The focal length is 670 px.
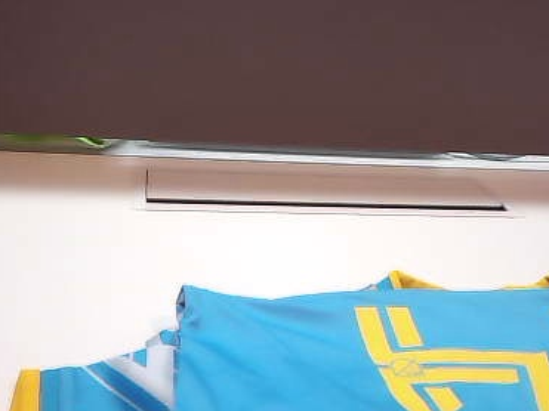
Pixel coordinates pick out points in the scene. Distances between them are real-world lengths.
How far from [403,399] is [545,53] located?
1.740 feet

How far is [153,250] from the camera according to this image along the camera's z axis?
0.54 metres

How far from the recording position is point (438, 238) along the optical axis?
0.61 metres

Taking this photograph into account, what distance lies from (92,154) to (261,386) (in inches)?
18.30

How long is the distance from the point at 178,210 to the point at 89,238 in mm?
97

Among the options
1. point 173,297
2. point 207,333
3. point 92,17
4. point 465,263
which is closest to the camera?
point 207,333

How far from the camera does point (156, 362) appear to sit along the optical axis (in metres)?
0.37

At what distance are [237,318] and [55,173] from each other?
0.34 m

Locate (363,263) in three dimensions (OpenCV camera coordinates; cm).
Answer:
(7.4, 4.9, 55.4)

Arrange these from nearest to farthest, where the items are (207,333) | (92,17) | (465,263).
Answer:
(207,333) < (465,263) < (92,17)

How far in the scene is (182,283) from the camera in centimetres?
49.9

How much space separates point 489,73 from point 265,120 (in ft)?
0.84

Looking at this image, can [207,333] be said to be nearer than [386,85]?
Yes

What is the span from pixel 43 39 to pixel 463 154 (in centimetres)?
48.0

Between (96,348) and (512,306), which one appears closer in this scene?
(96,348)

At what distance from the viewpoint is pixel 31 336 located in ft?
1.38

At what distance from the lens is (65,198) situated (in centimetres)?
62.4

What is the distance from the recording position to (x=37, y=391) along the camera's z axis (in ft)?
1.18

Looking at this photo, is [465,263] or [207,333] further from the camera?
[465,263]

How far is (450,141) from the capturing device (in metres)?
0.79

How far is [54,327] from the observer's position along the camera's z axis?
431mm

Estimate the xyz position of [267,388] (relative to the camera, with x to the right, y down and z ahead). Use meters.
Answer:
(-0.004, 0.096, 0.348)

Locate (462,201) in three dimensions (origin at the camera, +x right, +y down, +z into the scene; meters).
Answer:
(0.200, -0.004, 0.713)
